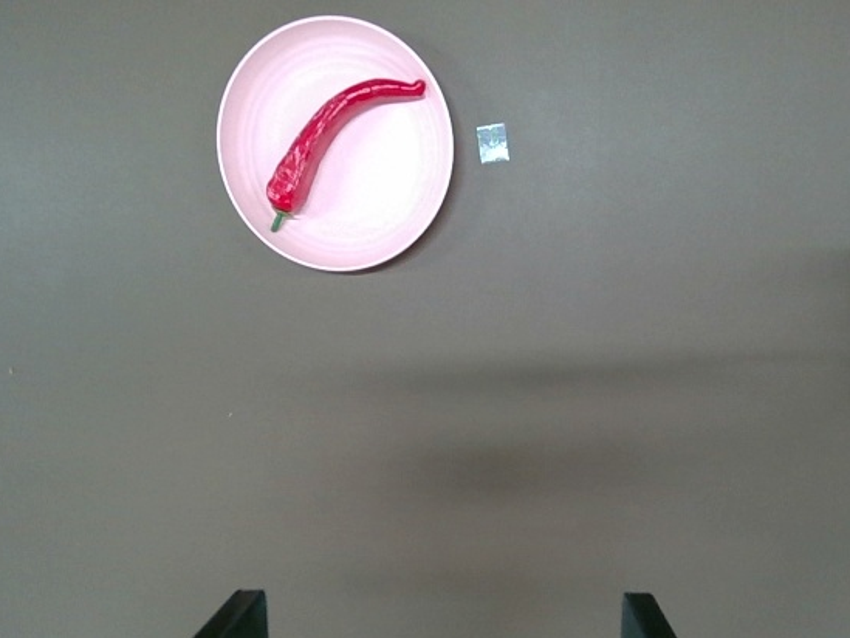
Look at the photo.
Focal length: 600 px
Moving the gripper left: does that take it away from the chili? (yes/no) No.
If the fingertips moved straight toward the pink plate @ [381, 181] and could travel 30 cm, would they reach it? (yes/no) No.
